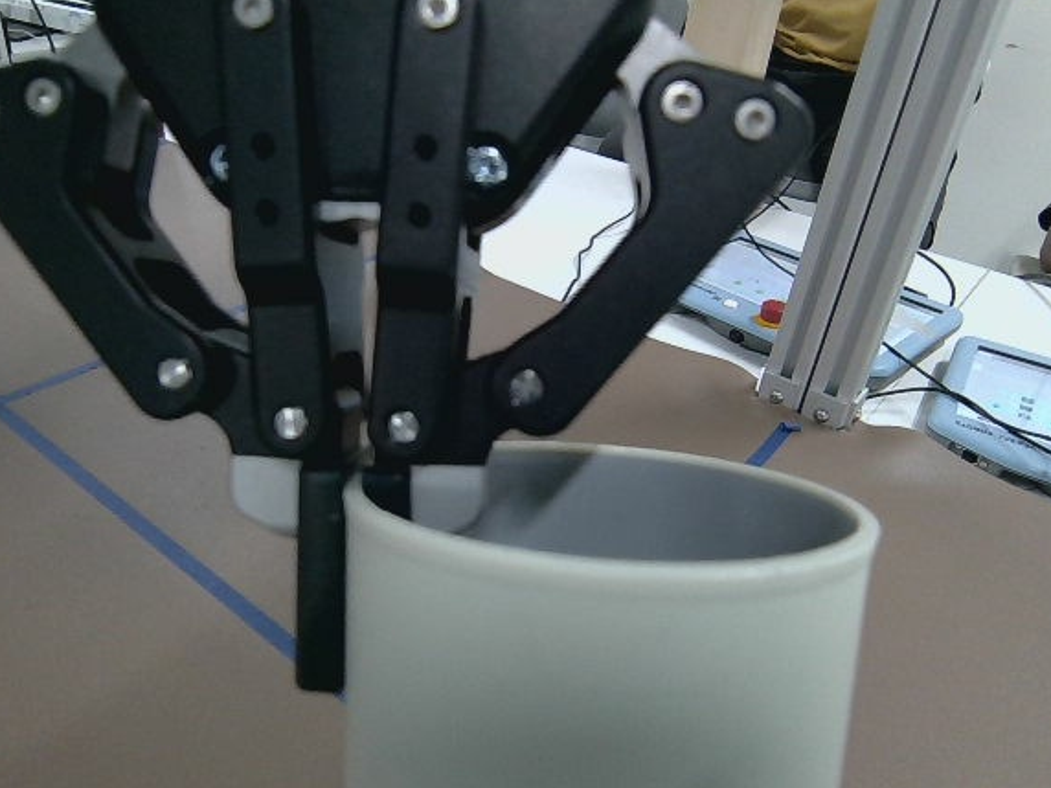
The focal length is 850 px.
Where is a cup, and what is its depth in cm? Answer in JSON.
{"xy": [599, 664], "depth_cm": 10.8}
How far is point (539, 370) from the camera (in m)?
0.13
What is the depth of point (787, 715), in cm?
11.5
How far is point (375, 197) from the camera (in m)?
0.13
